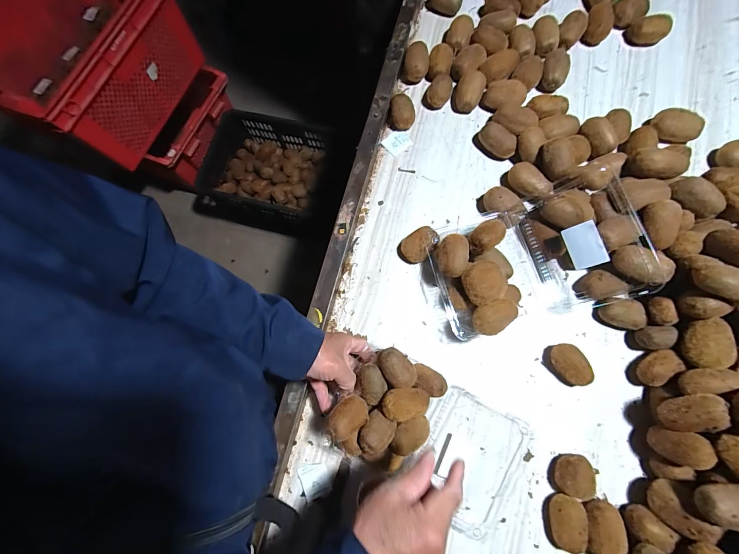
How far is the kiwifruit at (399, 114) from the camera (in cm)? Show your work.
Edges: (401, 93), (401, 131)
Real size: about 6.9 cm
Apparent size = 131 - 93 = 38 px
Focal length: about 330 px
Depth = focal length * real size / apparent size = 330 * 6.9 / 38 = 59.9 cm
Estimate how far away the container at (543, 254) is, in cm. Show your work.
Edges: (435, 285), (643, 224)
Real size: about 32.3 cm
Apparent size = sqrt((643 - 435)^2 + (285 - 224)^2) = 217 px
Depth = focal length * real size / apparent size = 330 * 32.3 / 217 = 49.1 cm
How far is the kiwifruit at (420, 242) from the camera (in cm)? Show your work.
Edges: (429, 226), (406, 262)
Real size: about 6.9 cm
Apparent size = sqrt((429 - 406)^2 + (262 - 226)^2) = 43 px
Depth = focal length * real size / apparent size = 330 * 6.9 / 43 = 53.0 cm
